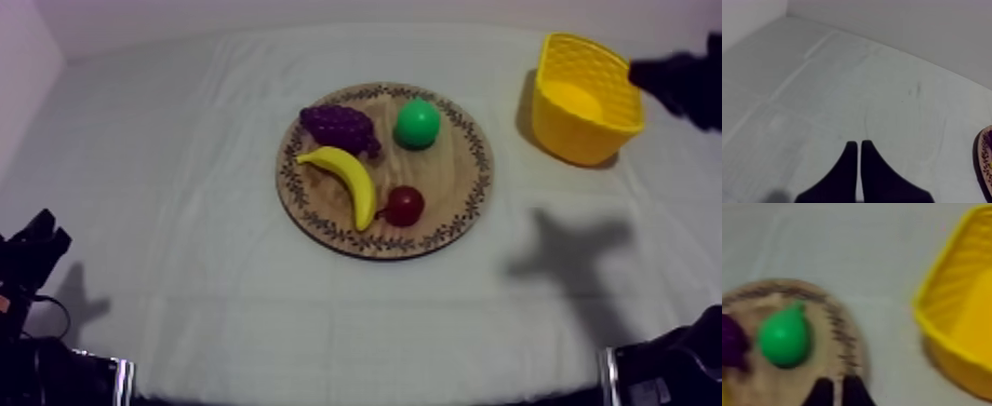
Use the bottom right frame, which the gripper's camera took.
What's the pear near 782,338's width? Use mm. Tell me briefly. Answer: Roughly 69 millimetres.
